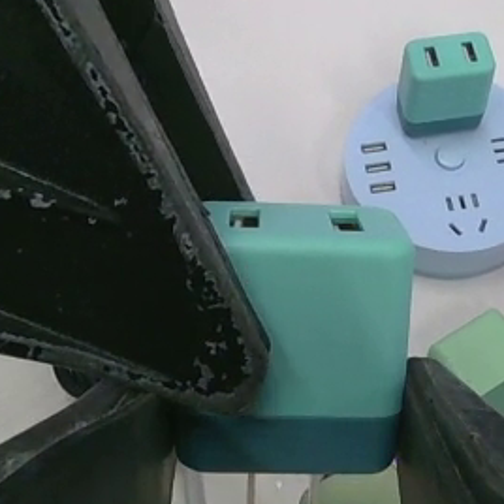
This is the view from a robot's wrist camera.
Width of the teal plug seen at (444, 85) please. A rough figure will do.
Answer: 44 millimeters.
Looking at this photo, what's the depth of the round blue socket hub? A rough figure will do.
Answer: 361 millimeters.
